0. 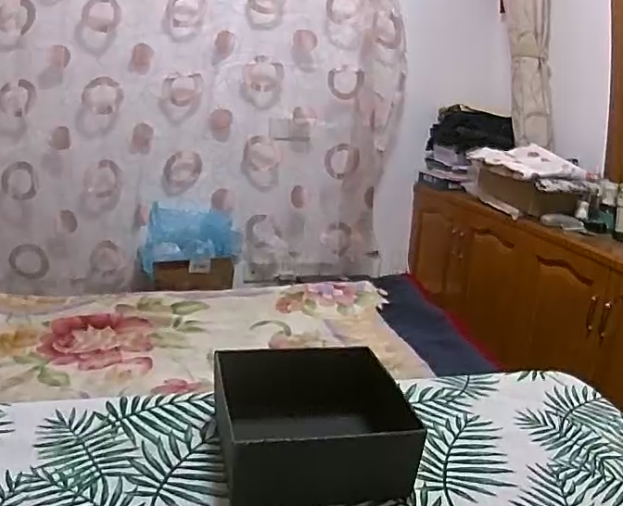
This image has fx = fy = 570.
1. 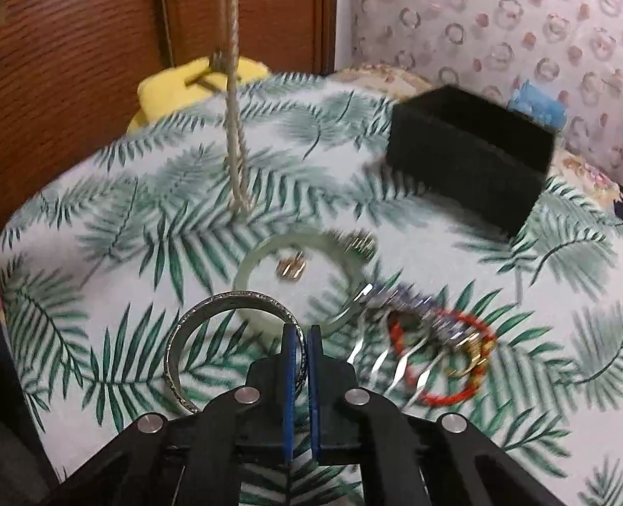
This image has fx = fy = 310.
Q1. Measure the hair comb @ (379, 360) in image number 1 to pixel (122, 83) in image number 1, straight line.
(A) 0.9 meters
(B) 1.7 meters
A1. (A) 0.9 meters

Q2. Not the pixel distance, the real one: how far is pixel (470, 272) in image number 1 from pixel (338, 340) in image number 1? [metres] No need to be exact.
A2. 0.1 meters

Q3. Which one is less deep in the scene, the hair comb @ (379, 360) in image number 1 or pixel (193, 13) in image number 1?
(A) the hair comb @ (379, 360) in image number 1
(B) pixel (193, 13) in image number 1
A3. (A) the hair comb @ (379, 360) in image number 1

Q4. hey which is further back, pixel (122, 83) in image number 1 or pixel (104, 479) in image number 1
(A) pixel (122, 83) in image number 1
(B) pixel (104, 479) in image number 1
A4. (A) pixel (122, 83) in image number 1

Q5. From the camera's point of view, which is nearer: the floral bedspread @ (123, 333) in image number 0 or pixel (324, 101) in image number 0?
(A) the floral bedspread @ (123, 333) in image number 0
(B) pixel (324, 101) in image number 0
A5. (A) the floral bedspread @ (123, 333) in image number 0

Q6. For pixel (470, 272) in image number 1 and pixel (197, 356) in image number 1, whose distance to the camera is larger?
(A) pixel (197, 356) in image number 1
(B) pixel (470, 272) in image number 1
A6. (B) pixel (470, 272) in image number 1

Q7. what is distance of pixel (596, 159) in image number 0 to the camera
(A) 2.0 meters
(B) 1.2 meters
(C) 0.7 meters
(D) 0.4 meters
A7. (A) 2.0 meters

